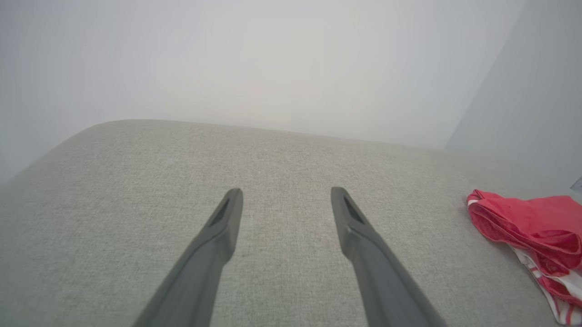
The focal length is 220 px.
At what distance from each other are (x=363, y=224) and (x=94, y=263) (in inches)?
8.88

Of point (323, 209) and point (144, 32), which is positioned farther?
point (144, 32)

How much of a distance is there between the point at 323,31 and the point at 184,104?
42.2 cm

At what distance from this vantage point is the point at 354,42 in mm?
580

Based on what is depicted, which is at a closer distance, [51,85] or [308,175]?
[308,175]

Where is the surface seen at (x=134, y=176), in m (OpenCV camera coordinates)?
(-0.196, 0.028, 0.278)

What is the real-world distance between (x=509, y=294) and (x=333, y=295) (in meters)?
0.186

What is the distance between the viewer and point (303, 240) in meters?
0.226

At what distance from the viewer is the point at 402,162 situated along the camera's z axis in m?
0.402

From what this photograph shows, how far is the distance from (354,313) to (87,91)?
790 mm

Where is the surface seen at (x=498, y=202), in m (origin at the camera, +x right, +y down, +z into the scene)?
(0.269, 0.062, 0.276)

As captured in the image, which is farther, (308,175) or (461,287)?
(308,175)

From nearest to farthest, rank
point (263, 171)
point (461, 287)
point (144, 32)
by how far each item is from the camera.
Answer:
point (461, 287) → point (263, 171) → point (144, 32)

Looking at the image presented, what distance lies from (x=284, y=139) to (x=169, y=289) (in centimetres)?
37.3

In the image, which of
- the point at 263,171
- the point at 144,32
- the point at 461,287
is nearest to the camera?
the point at 461,287

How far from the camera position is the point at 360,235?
0.076 meters

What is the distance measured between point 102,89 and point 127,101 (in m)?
0.065

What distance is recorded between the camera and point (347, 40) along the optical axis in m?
0.576

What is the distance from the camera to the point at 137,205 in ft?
0.781

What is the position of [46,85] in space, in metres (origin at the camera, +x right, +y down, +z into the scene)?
(-0.657, -0.188, 0.567)

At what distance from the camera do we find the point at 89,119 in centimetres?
62.5

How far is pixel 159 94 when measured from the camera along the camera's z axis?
1.992ft

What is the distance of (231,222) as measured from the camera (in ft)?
0.275
